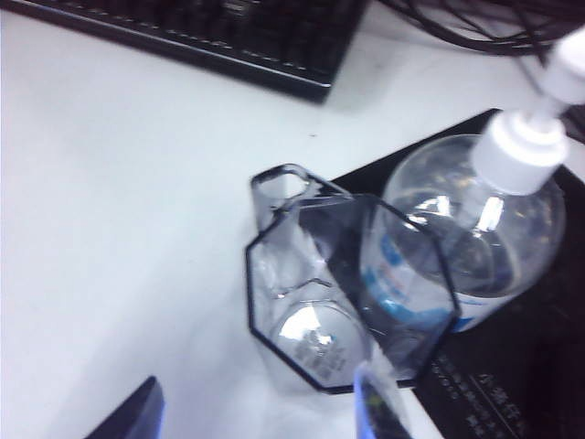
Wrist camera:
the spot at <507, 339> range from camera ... 250 mm
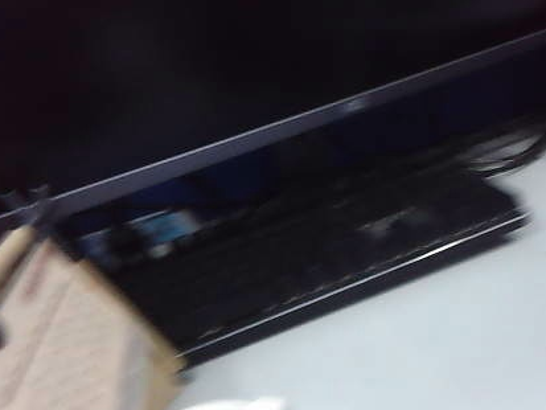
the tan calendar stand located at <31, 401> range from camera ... 315 mm
